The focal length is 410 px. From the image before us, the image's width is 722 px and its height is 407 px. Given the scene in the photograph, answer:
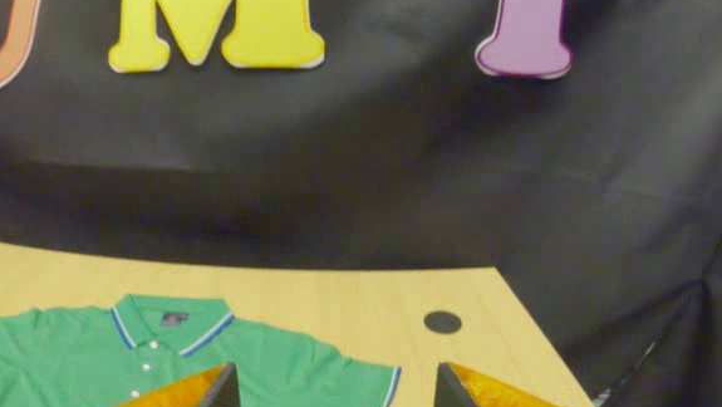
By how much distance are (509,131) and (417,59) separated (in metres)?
0.183

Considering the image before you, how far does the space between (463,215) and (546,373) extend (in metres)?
0.317

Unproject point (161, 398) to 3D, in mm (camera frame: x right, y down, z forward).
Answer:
(-65, 74, 107)

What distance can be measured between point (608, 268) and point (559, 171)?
22.8 cm

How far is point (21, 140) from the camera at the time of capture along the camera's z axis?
53.1cm

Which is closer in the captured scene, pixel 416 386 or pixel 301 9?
pixel 416 386

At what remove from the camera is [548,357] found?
0.453 m

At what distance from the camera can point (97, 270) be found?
0.566 meters

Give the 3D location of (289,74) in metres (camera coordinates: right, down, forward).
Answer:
(-0.099, -0.204, 0.531)

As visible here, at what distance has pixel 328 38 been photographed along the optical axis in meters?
0.507

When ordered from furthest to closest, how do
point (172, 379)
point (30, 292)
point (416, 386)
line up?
point (30, 292) > point (416, 386) > point (172, 379)

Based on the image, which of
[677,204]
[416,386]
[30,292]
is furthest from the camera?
[677,204]

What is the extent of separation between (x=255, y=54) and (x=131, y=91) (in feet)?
0.688

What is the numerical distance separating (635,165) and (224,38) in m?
0.677

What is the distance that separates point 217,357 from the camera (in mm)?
421

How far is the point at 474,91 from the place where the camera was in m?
0.537

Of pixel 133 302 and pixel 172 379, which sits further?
pixel 133 302

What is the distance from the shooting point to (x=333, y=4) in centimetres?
48.5

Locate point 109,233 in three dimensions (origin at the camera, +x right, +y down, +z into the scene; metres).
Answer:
(-0.453, 0.063, 0.626)

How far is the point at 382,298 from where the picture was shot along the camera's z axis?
1.931ft

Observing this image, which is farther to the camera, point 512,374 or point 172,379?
point 512,374

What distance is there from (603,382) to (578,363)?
0.498 feet

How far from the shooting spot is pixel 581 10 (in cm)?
46.4
